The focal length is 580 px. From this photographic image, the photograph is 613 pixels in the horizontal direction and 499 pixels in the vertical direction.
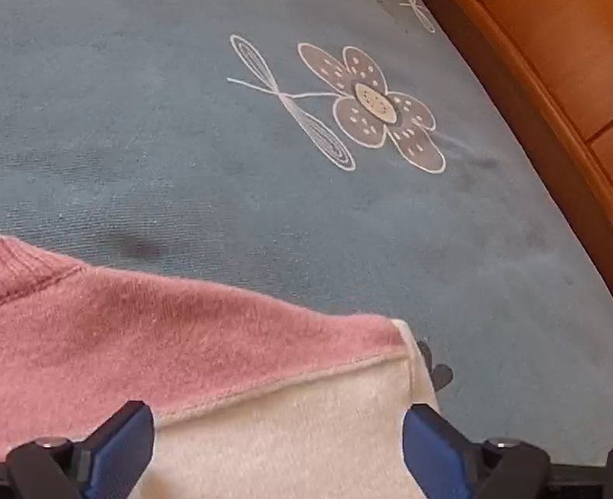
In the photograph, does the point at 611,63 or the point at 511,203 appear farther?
the point at 611,63

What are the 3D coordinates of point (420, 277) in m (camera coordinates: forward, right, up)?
(0.393, 0.078, -0.019)

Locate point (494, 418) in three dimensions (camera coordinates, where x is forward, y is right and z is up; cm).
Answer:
(36.4, 12.7, -11.1)

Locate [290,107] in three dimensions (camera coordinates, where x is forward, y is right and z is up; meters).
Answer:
(0.404, -0.011, 0.100)

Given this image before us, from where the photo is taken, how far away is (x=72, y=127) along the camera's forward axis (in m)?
0.263

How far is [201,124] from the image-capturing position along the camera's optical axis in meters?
0.328

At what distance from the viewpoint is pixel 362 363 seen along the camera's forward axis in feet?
0.771

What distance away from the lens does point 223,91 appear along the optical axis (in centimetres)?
35.9

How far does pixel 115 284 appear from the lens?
0.660ft

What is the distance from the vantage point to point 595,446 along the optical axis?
0.445 m

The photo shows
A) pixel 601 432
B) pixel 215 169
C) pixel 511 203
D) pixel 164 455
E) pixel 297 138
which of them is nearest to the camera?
pixel 164 455

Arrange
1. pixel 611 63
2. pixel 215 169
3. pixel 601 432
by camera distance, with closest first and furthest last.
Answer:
pixel 215 169 → pixel 601 432 → pixel 611 63

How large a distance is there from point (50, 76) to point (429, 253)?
0.282 metres

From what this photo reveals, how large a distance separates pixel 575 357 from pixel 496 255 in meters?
0.127

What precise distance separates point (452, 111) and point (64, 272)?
51.1 cm

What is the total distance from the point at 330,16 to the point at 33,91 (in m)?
0.364

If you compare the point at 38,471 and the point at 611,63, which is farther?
the point at 611,63

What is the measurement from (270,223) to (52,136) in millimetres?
127

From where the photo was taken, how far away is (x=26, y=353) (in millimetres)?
164

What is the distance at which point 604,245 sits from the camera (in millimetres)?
673

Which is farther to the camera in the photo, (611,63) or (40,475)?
(611,63)

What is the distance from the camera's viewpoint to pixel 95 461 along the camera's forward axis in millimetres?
100

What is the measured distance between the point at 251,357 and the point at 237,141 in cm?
16.5
